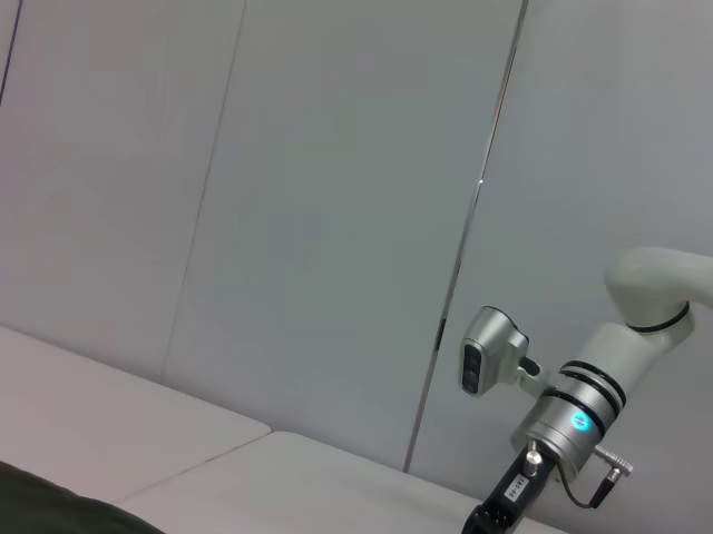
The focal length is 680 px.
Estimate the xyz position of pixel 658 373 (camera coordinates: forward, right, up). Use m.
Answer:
(0.751, 0.339, -0.113)

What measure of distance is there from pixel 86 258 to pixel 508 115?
0.618 metres

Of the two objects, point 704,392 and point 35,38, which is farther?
point 35,38

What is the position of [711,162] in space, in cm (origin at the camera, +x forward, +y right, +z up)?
(73.7, 38.9, 11.6)

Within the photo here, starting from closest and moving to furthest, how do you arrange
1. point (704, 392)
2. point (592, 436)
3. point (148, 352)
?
point (592, 436) → point (704, 392) → point (148, 352)

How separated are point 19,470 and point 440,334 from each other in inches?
18.50

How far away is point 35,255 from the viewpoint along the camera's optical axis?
101.4cm

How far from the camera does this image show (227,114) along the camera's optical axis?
920 mm

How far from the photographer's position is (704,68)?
2.430 feet

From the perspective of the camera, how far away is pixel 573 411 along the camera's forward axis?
1.865 feet

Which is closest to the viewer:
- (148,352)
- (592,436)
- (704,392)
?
(592,436)

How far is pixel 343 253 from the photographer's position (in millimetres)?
866

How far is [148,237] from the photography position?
95.5 centimetres

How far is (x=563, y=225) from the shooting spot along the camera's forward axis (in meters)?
0.784

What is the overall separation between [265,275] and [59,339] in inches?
13.37

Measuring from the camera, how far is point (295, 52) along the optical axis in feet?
2.924

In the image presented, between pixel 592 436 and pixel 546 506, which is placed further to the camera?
pixel 546 506

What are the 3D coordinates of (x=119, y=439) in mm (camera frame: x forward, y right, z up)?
(712, -238, -177)

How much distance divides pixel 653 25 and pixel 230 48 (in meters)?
0.524

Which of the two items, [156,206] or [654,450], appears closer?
[654,450]

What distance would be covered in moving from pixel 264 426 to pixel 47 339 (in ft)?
1.222

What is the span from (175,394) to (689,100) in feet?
2.346

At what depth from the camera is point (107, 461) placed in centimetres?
65.5
